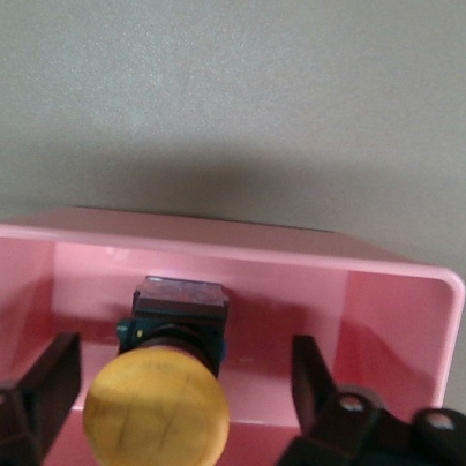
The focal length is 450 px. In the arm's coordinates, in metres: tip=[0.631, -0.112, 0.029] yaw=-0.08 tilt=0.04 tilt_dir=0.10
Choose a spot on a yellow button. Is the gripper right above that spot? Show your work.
Yellow button: at (156, 412)
Going straight down, the gripper lands at: (189, 353)
Error right in the picture ≈ -0.008 m
Error up in the picture ≈ 0.009 m (measured parallel to the ground, though from here the point appears below the landing spot)
Picture right, in the arm's axes = (cos(yaw), sin(yaw)) = (cos(-0.08), sin(-0.08)) = (0.997, -0.080)
Picture up, in the arm's axes = (-sin(yaw), cos(yaw)) = (0.080, 0.997)
Move = error right · picture right + error up · picture up = -0.008 · (0.997, -0.080) + 0.009 · (0.080, 0.997) = (-0.007, 0.010) m
Goal = tip + move = (0.631, -0.112) + (-0.007, 0.010) = (0.624, -0.102) m
Length of the move = √((-0.007)² + 0.010²) = 0.012 m
Lined up (within 0.02 m)? 0.012 < 0.02, so yes
